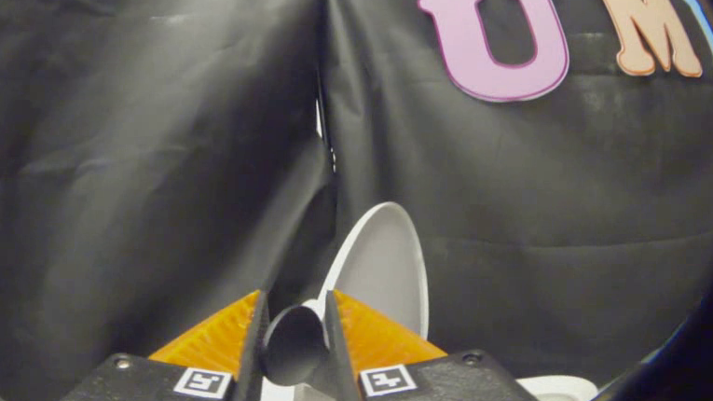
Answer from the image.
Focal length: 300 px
i need the depth for the spot at 434,1
[A] 510 millimeters
[B] 762 millimeters
Answer:
A
Which is closest to the camera between the black cloth wall @ 93,124 and the spot at 470,8?
[A] the black cloth wall @ 93,124
[B] the spot at 470,8
Answer:
A
How far is the spot at 242,292 from me, looking through this camera?
[A] 375 millimeters
[B] 672 millimeters
[C] 209 millimeters
[D] 117 millimeters
Answer:
A
Could you figure out which of the spot at 512,56 and the spot at 89,73 is farther away?
[A] the spot at 89,73
[B] the spot at 512,56
Answer:
B
Estimate how far from the lens the spot at 115,112 is.
[A] 189 millimeters
[B] 280 millimeters
[C] 128 millimeters
[D] 86 millimeters
Answer:
B
Quick one: depth of the spot at 463,185?
[A] 235 millimeters
[B] 358 millimeters
[C] 546 millimeters
Answer:
C
Distance from the spot at 242,292 to the black cloth wall @ 93,124?
[A] 179 millimeters
[B] 329 millimeters
[C] 98 millimeters
[D] 603 millimeters
Answer:
B
